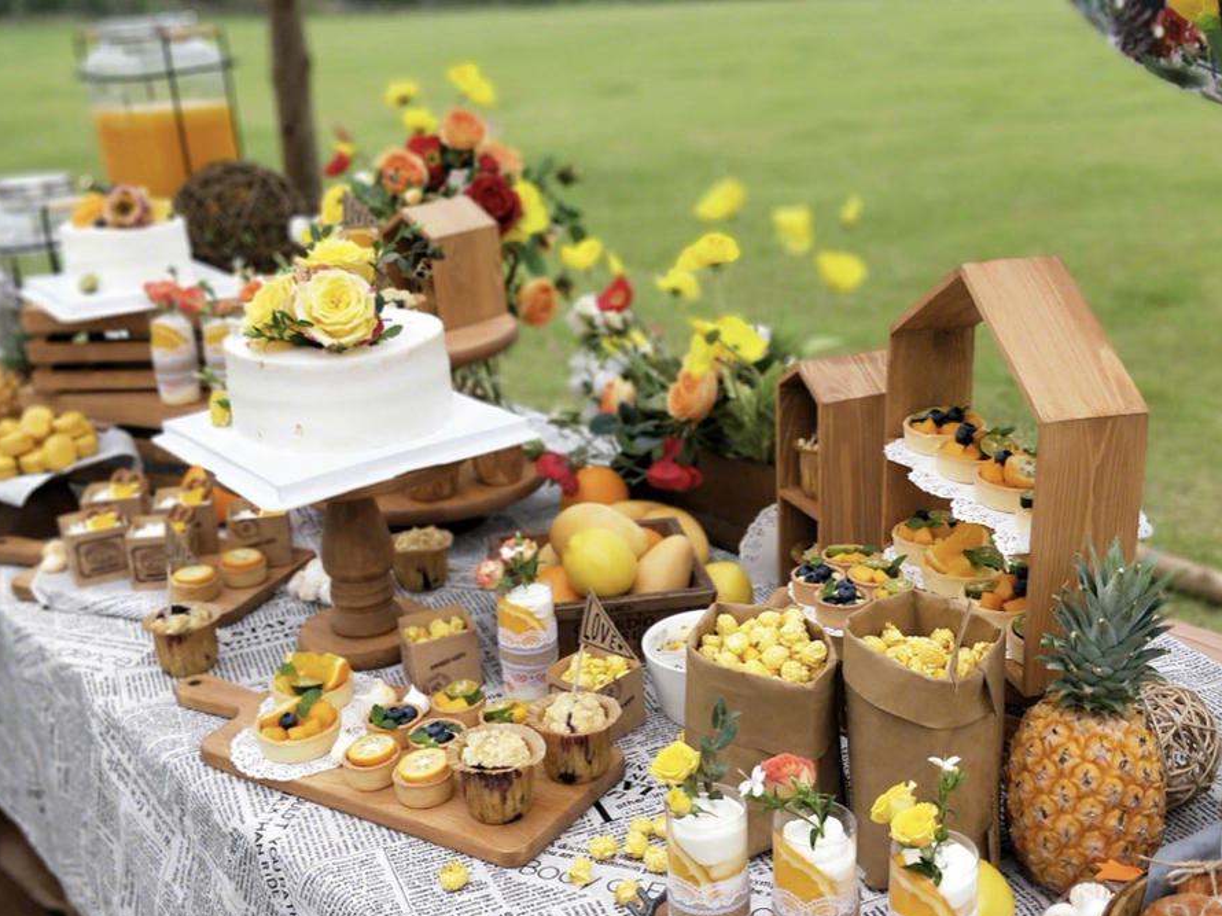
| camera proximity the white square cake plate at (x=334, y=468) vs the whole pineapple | whole pineapple |
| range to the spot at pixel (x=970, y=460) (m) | 1.73 |
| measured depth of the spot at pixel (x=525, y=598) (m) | 1.87 |
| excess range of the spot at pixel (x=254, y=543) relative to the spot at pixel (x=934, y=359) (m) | 0.42 |
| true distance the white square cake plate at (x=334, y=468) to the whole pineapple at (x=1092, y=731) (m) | 0.67 |
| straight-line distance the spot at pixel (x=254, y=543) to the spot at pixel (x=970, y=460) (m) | 0.84 |
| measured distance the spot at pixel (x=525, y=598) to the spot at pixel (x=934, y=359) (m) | 0.41 |
